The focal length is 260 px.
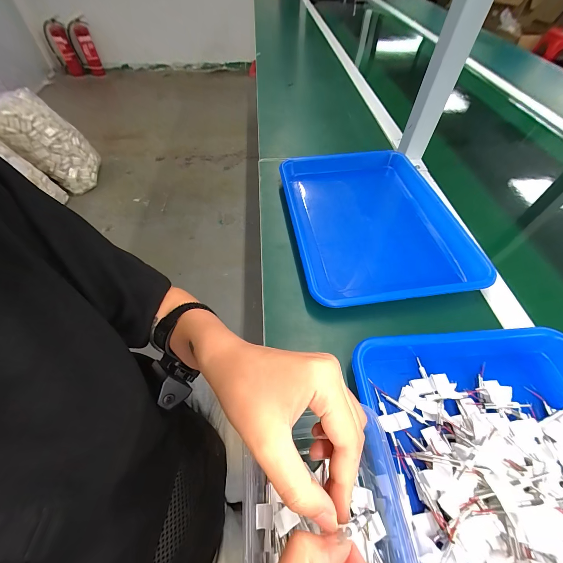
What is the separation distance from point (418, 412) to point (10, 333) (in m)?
0.330

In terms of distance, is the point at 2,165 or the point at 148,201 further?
the point at 148,201

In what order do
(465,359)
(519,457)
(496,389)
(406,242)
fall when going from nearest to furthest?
1. (519,457)
2. (496,389)
3. (465,359)
4. (406,242)

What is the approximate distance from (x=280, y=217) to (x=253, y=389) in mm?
336

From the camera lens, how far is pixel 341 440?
0.491 ft

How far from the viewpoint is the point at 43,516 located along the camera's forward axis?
155 millimetres

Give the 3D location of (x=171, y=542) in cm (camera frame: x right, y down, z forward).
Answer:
(-10.6, 25.4, 25.6)

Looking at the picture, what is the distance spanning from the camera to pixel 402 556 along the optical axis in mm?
198

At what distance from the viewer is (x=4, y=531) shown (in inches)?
5.48

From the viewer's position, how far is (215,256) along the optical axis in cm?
136.7

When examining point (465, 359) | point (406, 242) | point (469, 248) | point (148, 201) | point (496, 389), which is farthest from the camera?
point (148, 201)

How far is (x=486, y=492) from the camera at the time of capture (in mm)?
207

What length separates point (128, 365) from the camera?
9.07 inches

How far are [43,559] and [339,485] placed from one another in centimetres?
17.6

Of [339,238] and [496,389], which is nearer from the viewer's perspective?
[496,389]

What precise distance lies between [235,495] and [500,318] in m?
0.445

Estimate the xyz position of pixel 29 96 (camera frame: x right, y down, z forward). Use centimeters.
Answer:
(-132.8, -97.8, 139.0)

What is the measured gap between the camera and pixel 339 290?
14.36 inches

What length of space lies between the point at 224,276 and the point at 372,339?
1123 millimetres

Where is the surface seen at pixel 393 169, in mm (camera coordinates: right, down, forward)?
(221, -221, 521)

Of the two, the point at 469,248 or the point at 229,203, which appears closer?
the point at 469,248

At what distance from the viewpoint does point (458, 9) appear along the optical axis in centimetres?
38.9

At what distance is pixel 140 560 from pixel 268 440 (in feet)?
0.649
